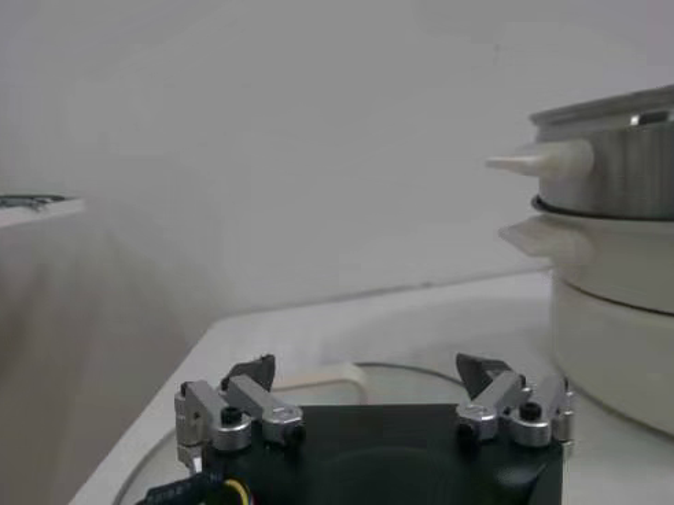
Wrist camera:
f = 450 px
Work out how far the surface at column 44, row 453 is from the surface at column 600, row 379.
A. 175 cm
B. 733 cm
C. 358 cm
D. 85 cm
D
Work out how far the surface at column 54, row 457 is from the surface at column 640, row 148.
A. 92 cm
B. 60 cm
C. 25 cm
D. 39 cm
A
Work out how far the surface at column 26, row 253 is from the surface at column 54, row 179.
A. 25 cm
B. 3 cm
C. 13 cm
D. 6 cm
C
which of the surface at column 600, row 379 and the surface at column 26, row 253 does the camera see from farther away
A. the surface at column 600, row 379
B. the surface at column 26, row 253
B
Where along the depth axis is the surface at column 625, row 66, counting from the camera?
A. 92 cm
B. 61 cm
B
